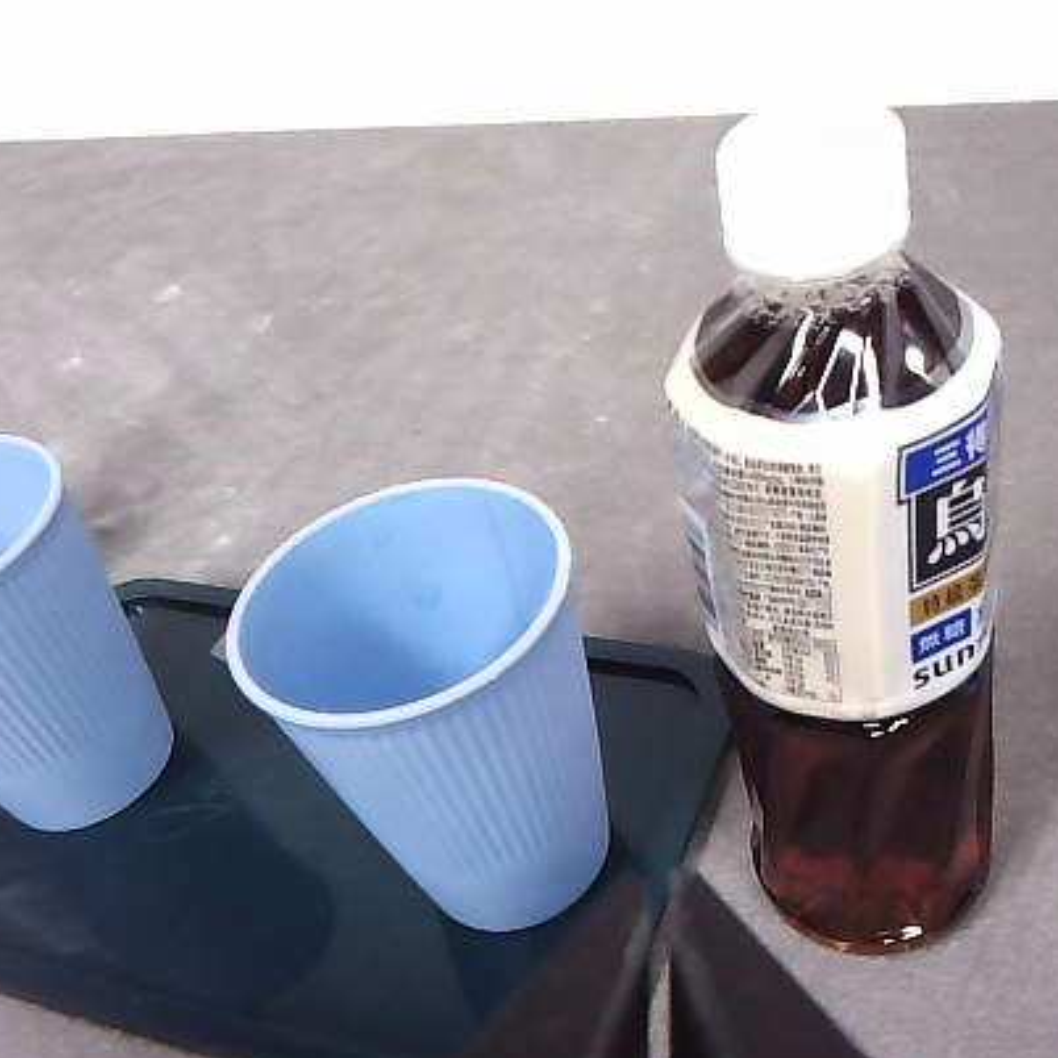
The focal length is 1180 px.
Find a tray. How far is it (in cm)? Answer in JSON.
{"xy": [230, 919], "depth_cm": 34.8}
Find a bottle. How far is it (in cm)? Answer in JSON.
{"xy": [832, 388], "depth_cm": 19.6}
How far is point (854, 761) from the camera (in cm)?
25.6
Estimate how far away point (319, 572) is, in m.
0.31
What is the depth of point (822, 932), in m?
0.31
